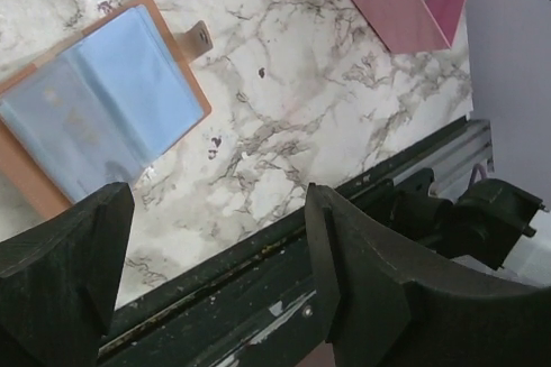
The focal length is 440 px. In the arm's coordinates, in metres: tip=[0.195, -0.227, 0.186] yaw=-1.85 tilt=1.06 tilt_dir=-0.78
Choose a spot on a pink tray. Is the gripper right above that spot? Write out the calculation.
Pink tray: at (409, 24)
Spot straight below the gripper: (66, 171)
Error right in the image ≈ 0.358 m
Error up in the image ≈ 0.142 m
Image right, in the arm's axes = (cos(yaw), sin(yaw)) = (cos(-1.85), sin(-1.85)) = (-0.276, -0.961)
Image up, in the arm's axes = (-sin(yaw), cos(yaw)) = (0.961, -0.276)
Move = error right * image right + error up * image up = 0.358 * (-0.276, -0.961) + 0.142 * (0.961, -0.276) = (0.038, -0.383) m
Target = tip + move = (0.195, -0.227) + (0.038, -0.383) = (0.233, -0.610) m
Distance to move = sqrt(0.038^2 + (-0.383)^2) = 0.385 m
Lined up (within 0.02 m)? 0.385 >= 0.02, so no
